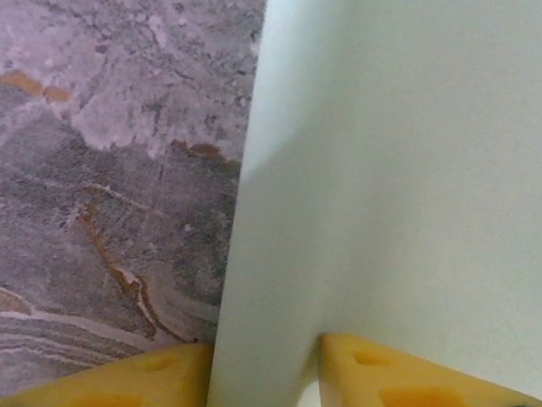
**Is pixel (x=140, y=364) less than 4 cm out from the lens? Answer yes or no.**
no

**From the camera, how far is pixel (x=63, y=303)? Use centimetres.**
8.1

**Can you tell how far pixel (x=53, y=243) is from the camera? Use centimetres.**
7.6

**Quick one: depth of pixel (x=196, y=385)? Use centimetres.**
8.1

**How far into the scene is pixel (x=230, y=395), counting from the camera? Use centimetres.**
8.5

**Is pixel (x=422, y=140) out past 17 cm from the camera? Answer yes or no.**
no

